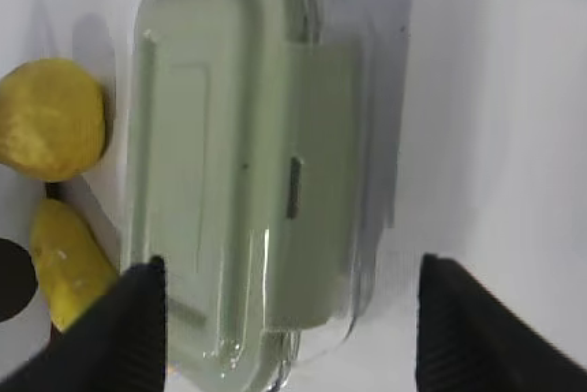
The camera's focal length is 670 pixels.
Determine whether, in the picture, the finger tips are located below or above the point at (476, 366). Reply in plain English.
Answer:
The finger tips appear above the point at (476, 366) in the picture.
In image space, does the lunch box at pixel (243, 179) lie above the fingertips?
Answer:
Yes.
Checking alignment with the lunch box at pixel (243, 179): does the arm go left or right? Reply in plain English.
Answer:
Left for the lunch box at pixel (243, 179).
